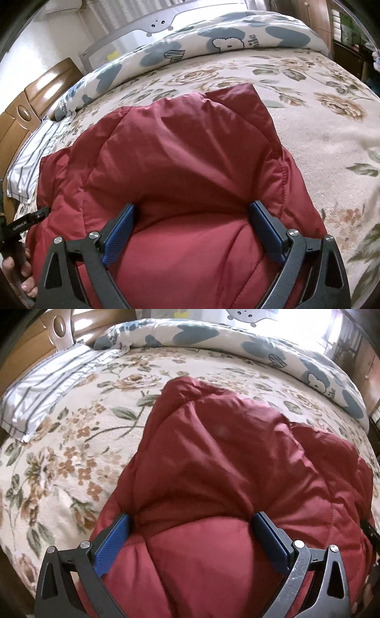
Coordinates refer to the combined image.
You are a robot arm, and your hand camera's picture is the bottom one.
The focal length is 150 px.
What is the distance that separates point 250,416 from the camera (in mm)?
111

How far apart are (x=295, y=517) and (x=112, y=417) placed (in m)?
0.360

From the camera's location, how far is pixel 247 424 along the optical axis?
0.109 meters

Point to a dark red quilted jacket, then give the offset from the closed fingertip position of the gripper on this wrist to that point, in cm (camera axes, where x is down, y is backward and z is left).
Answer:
(225,451), offset (-4.9, 2.2, -2.5)

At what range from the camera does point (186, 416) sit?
11.0cm

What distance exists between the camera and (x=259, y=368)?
511mm

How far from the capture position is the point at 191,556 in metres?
0.081

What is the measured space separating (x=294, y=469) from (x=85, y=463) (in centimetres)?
30.5

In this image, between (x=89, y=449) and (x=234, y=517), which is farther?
(x=89, y=449)

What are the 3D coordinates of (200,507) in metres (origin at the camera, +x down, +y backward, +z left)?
(0.026, -0.100, -0.006)

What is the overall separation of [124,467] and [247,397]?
354 mm

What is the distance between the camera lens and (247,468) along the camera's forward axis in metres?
0.107

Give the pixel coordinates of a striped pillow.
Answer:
(47,380)

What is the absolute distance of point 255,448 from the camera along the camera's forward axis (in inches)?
4.20

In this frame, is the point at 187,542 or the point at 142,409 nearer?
the point at 187,542

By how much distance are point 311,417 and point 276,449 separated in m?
0.450

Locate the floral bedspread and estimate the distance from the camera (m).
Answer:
(71, 456), 0.223 m

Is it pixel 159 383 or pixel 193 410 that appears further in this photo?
pixel 159 383

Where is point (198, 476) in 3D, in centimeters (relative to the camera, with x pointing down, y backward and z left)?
(0.4, -10.1, -0.5)

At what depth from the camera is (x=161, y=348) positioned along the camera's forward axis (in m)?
0.581
